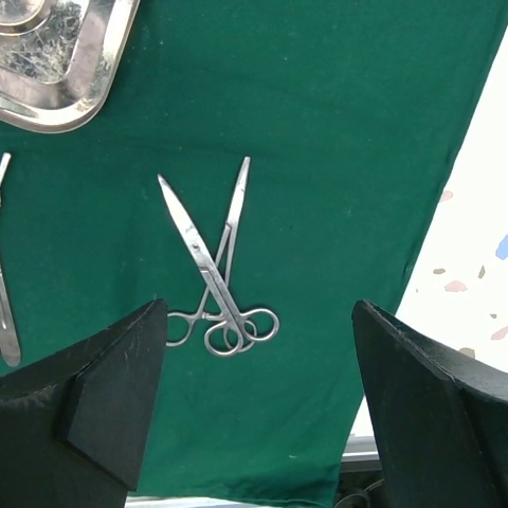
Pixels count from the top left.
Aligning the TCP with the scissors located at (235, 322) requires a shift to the left.
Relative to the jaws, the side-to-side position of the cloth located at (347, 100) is 0.05 m to the right.
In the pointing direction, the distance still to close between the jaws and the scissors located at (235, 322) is 0.07 m.
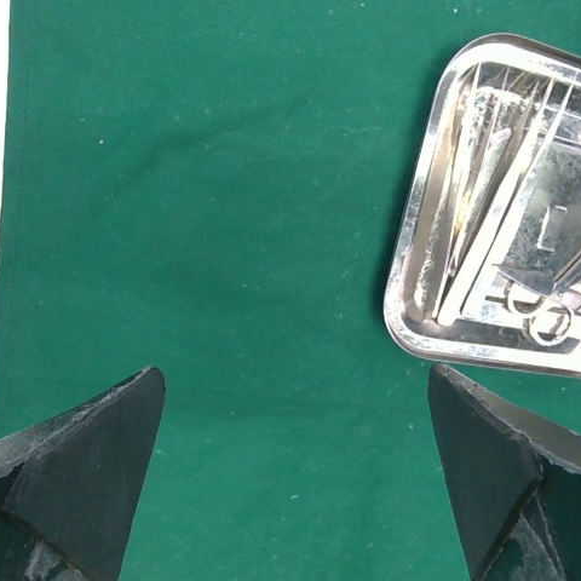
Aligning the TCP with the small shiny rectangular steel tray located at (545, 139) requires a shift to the right.
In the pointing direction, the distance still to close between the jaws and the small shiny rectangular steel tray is 0.14 m.
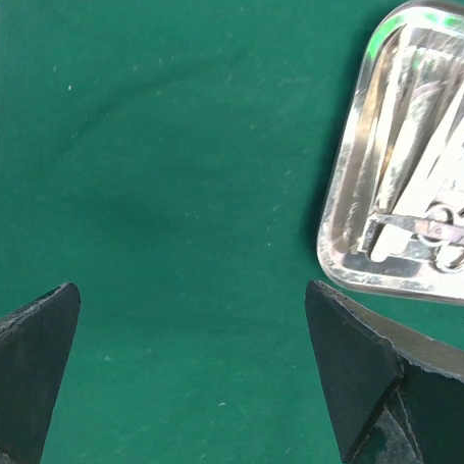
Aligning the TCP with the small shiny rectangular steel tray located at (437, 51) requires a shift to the right.
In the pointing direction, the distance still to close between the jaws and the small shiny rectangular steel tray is 0.14 m.
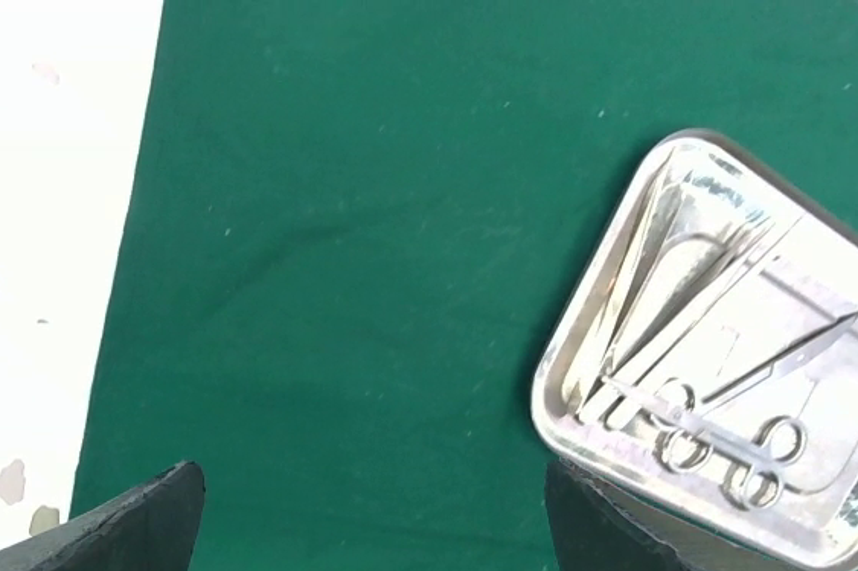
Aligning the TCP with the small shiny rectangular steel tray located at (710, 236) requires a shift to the right.
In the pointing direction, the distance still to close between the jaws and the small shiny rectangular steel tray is 0.16 m.
